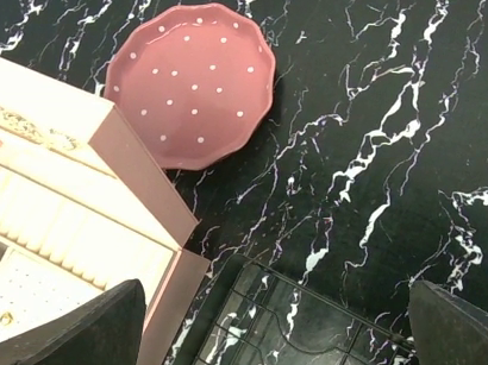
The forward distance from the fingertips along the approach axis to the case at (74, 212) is 216 mm.
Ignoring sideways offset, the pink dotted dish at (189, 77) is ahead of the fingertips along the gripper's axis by 379 mm.
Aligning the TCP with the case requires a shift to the left.
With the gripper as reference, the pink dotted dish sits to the left.
